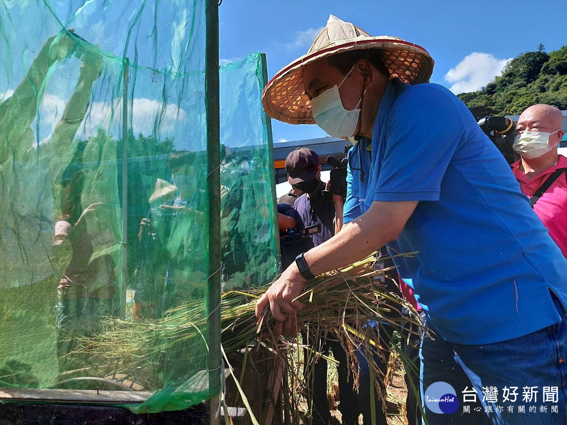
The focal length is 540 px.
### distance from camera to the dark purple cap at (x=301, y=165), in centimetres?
Roughly 239.0 centimetres from the viewpoint.

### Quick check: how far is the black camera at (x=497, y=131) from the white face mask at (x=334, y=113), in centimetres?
~106.6 centimetres

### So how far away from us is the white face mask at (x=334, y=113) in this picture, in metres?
Roughly 1.431 metres.

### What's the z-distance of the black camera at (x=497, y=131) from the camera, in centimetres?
219.6 centimetres, roughly.

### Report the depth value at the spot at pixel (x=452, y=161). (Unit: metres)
1.267 metres or so.

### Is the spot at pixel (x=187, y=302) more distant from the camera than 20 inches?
Yes

